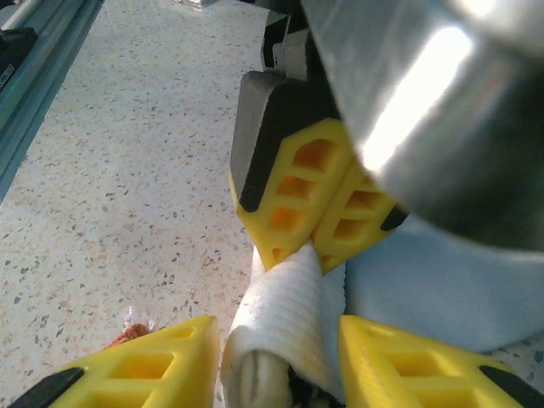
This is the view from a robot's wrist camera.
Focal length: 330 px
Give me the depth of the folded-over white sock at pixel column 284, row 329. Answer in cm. The depth is 8.9 cm.
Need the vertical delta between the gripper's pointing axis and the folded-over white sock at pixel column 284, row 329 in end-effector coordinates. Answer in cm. Shift 0.4 cm up to line up.
